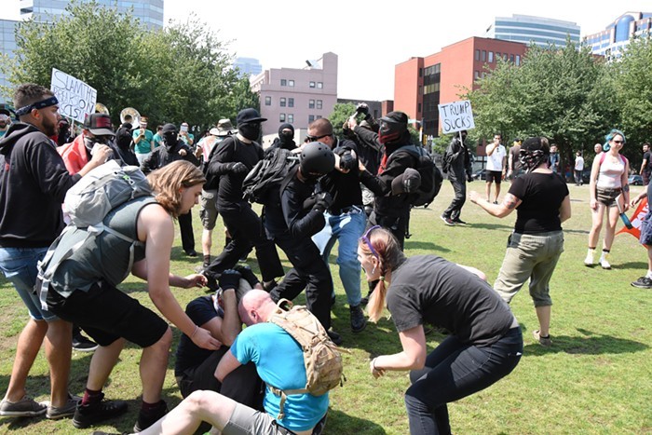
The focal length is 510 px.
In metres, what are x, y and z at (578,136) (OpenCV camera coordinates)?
(21.62, -6.93, 43.53)

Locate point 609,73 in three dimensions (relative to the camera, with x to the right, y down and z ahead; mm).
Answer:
(25416, -12938, 45625)

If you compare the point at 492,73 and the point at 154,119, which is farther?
the point at 492,73

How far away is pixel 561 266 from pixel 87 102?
354 inches

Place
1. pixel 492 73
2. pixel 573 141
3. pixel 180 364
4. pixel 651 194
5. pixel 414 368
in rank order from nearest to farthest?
pixel 414 368 → pixel 180 364 → pixel 651 194 → pixel 573 141 → pixel 492 73

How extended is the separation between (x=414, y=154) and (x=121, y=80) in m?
32.0

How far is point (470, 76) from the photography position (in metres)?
77.2

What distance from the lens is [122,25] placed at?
3469cm

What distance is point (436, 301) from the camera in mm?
3008

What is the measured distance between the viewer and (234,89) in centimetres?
4850

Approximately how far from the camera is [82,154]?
5.68m

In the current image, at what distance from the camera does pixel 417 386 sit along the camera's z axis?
3.08 meters

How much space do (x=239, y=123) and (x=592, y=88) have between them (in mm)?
45237

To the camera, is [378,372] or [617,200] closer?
[378,372]

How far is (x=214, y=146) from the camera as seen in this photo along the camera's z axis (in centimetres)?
705

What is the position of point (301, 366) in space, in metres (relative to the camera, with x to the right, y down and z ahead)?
(-0.14, 0.83, 2.82)

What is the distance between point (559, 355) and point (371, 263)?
9.71ft

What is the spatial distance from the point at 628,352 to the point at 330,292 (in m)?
3.08

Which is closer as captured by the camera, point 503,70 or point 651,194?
point 651,194

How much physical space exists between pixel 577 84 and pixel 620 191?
4017 cm

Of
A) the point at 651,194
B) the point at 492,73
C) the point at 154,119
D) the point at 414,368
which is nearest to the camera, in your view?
the point at 414,368

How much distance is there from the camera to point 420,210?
15.9m

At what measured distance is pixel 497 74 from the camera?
5172 centimetres
